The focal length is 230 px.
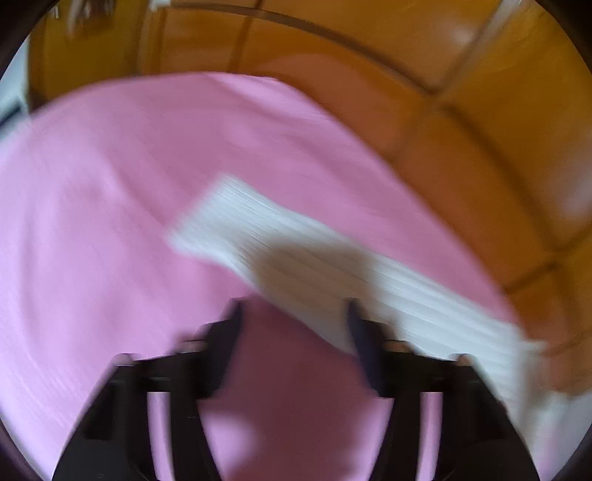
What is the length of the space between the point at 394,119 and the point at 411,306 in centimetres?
27.8

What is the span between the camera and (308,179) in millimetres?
243

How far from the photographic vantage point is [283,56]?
0.300 m

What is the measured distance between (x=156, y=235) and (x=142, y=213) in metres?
0.024

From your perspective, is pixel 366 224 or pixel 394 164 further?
pixel 394 164

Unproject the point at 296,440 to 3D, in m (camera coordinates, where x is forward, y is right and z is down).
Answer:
(0.122, 0.000, 0.141)

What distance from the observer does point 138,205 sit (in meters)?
0.156

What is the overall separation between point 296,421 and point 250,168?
0.758ft

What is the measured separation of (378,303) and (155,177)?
0.231m

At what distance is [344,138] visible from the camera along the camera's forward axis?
0.323 m

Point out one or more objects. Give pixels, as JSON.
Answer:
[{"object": "sleeve", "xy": [281, 240]}]

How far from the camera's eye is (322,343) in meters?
0.163

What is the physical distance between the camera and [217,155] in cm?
21.6

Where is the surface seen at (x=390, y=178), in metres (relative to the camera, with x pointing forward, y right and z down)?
(0.325, 0.148, -0.108)

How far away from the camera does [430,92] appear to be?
22.9cm

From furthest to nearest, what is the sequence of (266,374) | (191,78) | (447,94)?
(191,78), (447,94), (266,374)

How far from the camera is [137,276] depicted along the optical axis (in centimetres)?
13.5

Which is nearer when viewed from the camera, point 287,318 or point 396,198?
point 287,318
